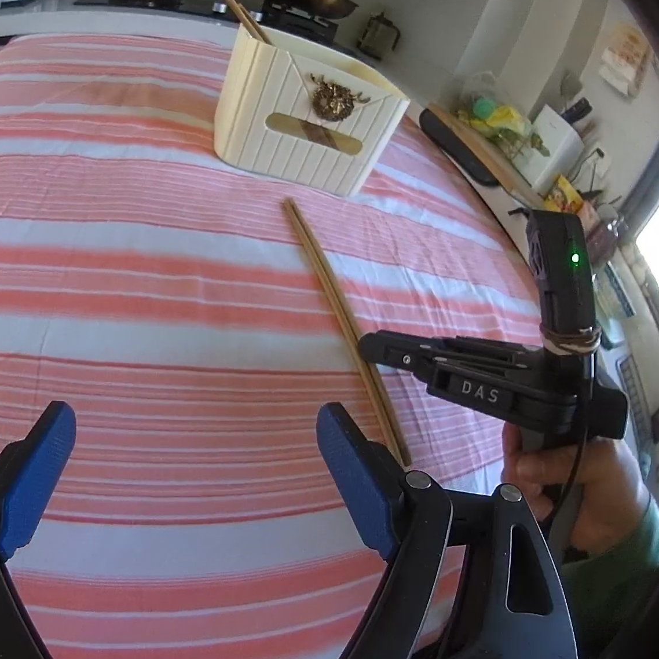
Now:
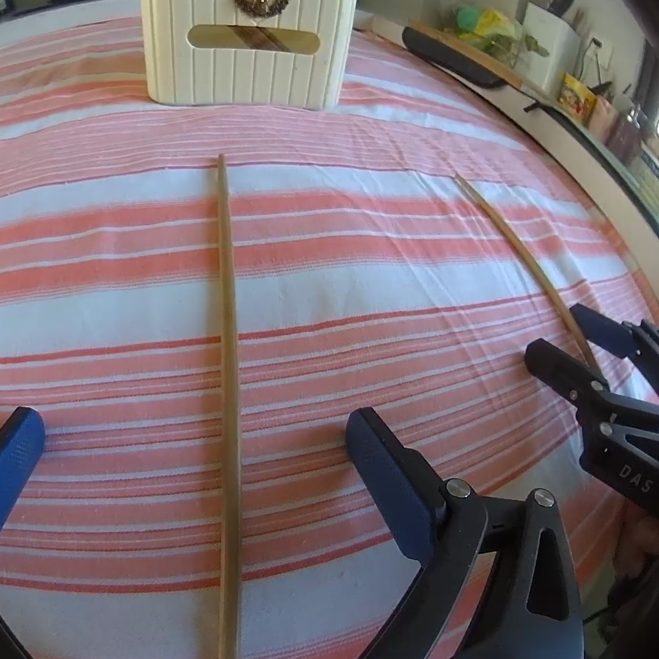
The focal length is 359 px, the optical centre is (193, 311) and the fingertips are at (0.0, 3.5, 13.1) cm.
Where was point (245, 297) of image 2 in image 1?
[283, 348]
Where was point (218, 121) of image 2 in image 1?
[272, 197]
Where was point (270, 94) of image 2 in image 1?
[311, 178]
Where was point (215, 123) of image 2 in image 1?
[270, 198]
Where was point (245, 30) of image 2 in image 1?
[310, 126]
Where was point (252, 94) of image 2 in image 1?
[297, 175]
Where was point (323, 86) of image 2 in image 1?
[352, 181]
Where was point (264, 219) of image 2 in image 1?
[300, 292]
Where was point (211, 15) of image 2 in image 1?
[290, 108]
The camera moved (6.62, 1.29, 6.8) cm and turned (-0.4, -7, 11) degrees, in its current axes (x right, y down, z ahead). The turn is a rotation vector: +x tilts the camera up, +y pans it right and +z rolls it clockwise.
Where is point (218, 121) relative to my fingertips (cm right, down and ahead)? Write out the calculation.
In image 1: (272, 197)
Lens distortion: significant, but it mostly cancels in the depth
With the camera's turn undone = (272, 197) rotated by (0.4, 7, -11) degrees = (295, 173)
Parallax in x = 295 - 218 = 77 px
Pixels from centre = 295 - 193 = 102 px
Depth = (focal length * move right - pixels from centre * move ahead) / parallax = (359 * 6.62 - 102 * 6.8) / 77 = (2376.58 - 693.6) / 77 = 1682.98 / 77 = 21.9 cm
Right of the camera: about 1.7 cm
Down from the camera: about -12.9 cm
Offset = (right, down, depth) - fingertips = (1.7, -12.9, 21.9) - (0.0, 3.5, 13.1) = (1.7, -16.4, 8.8) cm
If I closed now, would that point be between the fingertips? no
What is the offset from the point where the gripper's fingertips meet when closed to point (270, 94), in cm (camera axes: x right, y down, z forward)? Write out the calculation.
In image 1: (311, 178)
Lens distortion: significant, but it mostly cancels in the depth
With the camera's turn undone = (311, 178) rotated by (0.4, 7, -11) degrees = (332, 144)
Parallax in x = 332 - 270 = 62 px
Pixels from centre = 332 - 193 = 139 px
Depth = (focal length * move right - pixels from centre * move ahead) / parallax = (359 * 6.62 - 139 * 6.8) / 62 = (2376.58 - 945.2) / 62 = 1431.38 / 62 = 23.1 cm
Right of the camera: about 5.8 cm
Down from the camera: about -16.4 cm
Offset = (right, down, depth) - fingertips = (5.8, -16.4, 23.1) - (0.0, 3.5, 13.1) = (5.8, -19.9, 10.0) cm
If I closed now, would that point be between the fingertips? no
